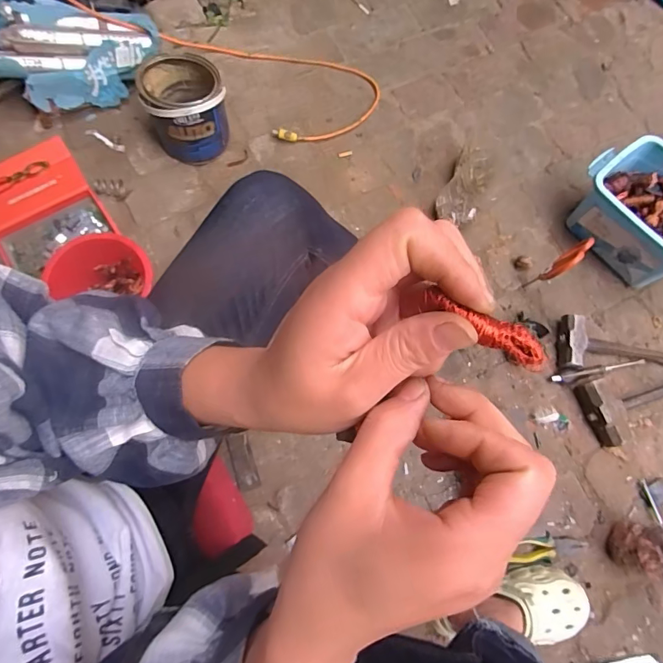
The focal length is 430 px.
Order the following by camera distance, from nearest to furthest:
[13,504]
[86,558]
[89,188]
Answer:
[13,504] → [86,558] → [89,188]

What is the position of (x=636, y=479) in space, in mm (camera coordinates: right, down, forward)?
(558, 270, 779)

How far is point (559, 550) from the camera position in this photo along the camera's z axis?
74.9 cm

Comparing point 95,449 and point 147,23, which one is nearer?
point 95,449

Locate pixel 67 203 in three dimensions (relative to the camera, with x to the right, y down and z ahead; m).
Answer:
(-0.554, -0.268, 0.895)

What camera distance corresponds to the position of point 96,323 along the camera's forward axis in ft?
0.918

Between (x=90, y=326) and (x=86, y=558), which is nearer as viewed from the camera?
(x=90, y=326)

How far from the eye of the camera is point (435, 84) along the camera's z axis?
1.035 m

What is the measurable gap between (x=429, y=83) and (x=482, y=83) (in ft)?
0.433

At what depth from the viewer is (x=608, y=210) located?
32.33 inches

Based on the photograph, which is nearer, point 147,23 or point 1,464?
point 1,464

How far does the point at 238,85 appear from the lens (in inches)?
40.23

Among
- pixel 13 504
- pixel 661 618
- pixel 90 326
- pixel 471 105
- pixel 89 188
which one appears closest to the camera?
pixel 13 504

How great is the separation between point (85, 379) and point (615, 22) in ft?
4.696

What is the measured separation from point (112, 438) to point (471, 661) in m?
0.354

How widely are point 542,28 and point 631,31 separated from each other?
21.8cm

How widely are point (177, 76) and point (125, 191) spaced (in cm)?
27.3

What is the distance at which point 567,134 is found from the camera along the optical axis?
99.2cm

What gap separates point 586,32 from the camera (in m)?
1.076

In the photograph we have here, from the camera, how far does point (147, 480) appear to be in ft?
1.077

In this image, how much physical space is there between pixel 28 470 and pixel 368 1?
129.8 cm

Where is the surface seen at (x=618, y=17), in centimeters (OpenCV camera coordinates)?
(72.2, -79.2, 107.7)

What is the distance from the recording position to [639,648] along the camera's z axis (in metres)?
0.694
